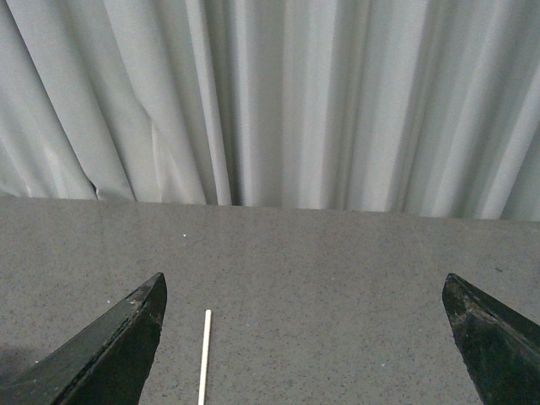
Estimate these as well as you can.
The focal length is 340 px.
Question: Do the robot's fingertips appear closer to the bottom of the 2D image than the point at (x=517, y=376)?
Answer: Nope.

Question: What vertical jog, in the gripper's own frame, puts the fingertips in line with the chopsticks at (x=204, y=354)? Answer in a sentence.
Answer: The gripper's vertical error to the chopsticks at (x=204, y=354), expressed in its own frame, is 0.280 m down.

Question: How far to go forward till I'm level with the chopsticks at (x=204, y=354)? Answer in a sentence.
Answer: Only counting the approach direction, the chopsticks at (x=204, y=354) is forward of the fingertip plane by 0.178 m.

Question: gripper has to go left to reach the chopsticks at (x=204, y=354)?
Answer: yep

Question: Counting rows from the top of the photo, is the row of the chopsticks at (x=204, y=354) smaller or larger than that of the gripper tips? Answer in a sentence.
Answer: The row number is larger for the chopsticks at (x=204, y=354).

